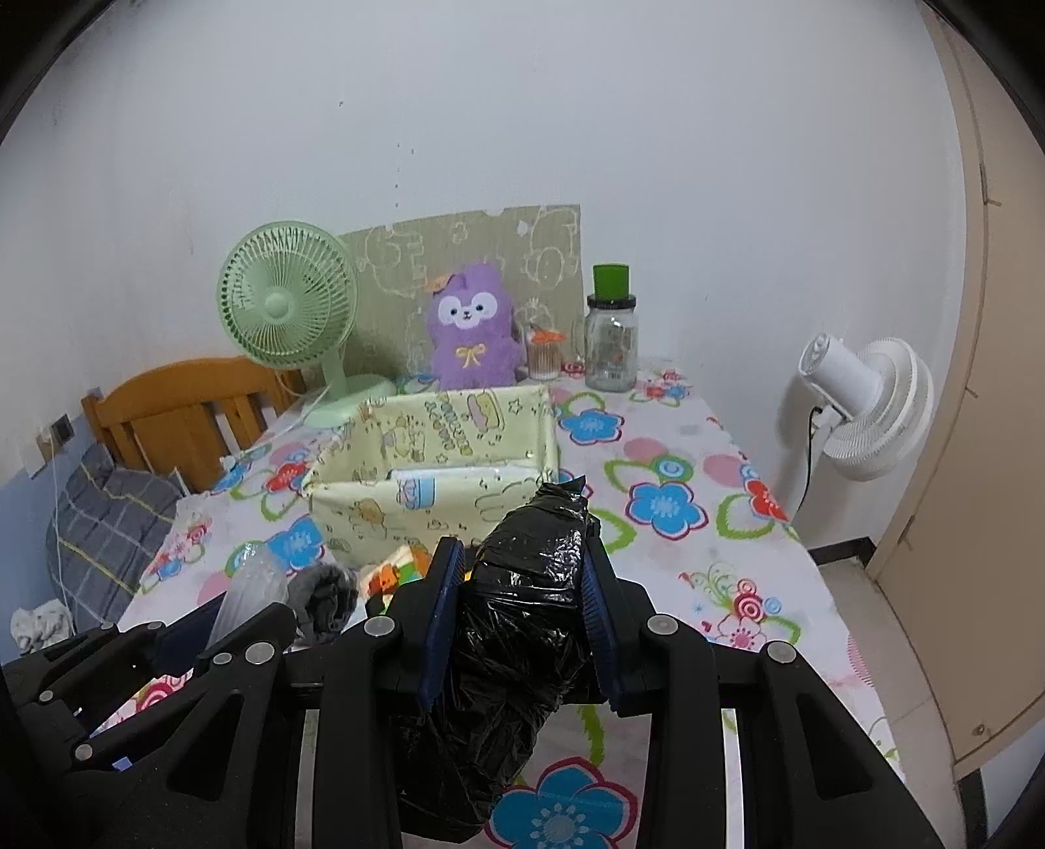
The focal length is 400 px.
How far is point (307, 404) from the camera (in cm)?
62.9
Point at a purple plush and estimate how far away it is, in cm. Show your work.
Pixel: (477, 352)
Edges: (429, 331), (512, 322)
Size in the image = sqrt((512 - 429)^2 + (331 - 322)^2) = 83 px
True size ≈ 13.1 cm
Depth = focal length * true size / size in the image = 400 * 13.1 / 83 = 63.1 cm
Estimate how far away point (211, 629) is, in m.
0.111
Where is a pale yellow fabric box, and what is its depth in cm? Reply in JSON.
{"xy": [393, 488], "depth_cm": 27.2}
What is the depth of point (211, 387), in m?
0.702
